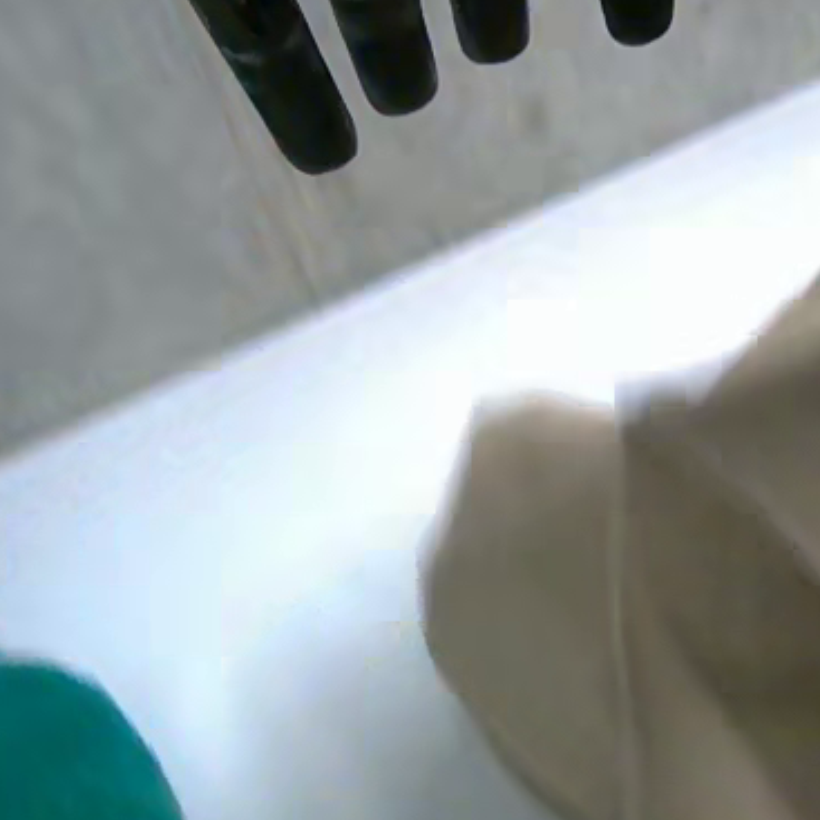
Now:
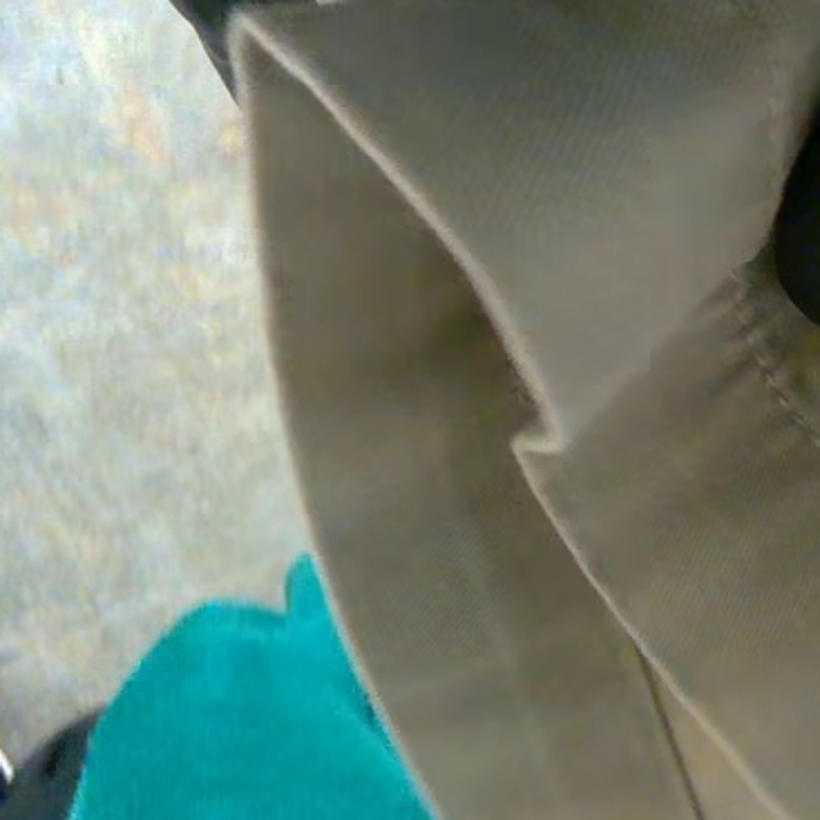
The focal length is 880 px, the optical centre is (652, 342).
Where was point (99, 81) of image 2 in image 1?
out of view
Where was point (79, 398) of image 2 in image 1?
out of view
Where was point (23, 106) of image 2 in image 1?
out of view
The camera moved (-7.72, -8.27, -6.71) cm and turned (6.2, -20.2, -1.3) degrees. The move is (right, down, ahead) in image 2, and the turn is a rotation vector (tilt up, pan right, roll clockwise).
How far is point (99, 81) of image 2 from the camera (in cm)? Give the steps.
In image 1: out of view, so can't triangulate
Depth ~ 57.2 cm
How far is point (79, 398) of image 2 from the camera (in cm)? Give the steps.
In image 1: out of view, so can't triangulate
Depth ~ 60.2 cm
